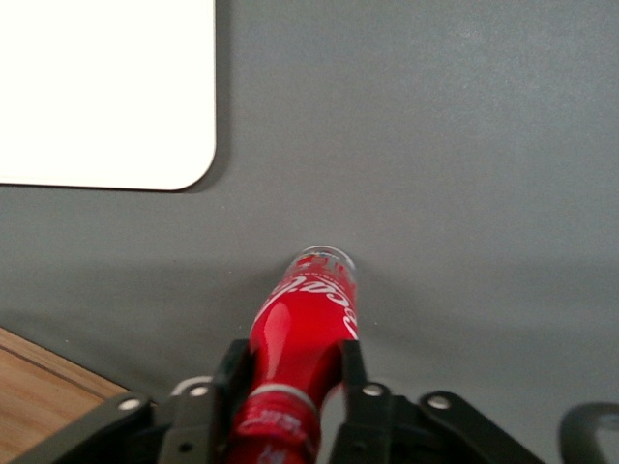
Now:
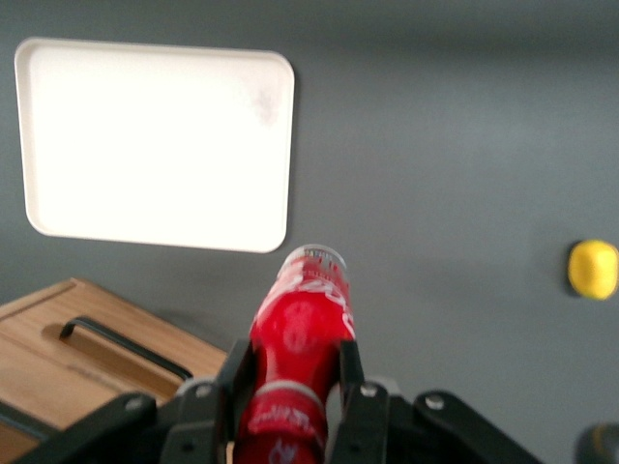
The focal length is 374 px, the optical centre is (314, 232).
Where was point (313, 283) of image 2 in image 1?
moved
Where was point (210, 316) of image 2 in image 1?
[87, 318]
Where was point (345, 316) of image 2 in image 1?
moved
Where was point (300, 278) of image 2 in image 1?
moved
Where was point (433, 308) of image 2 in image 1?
[515, 291]
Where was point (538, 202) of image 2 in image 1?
out of view
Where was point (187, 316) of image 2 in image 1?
[45, 319]
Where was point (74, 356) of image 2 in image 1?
out of view
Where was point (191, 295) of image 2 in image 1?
[49, 278]
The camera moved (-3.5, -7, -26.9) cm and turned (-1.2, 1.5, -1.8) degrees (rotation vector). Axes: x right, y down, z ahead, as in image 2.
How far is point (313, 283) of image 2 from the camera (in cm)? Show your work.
Same point in image 1: it moved, so can't triangulate
Estimated depth ≈ 19.9 cm
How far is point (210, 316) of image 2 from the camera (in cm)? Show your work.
Same point in image 1: (87, 318)
Lens distortion: small
With the camera's turn undone = (87, 318) rotated by (1.2, -1.5, 1.8) degrees = (72, 304)
Disparity in x = 72 - 210 = -138 px
Pixels from centre = 72 - 314 = -242 px
Depth = (focal length × move right - pixels from centre × move ahead) / disparity = (374 × (-3.5) - (-242) × (-26.9)) / (-138) = (-1309 - 6509.8) / (-138) = -7818.8 / (-138) = 56.7 cm
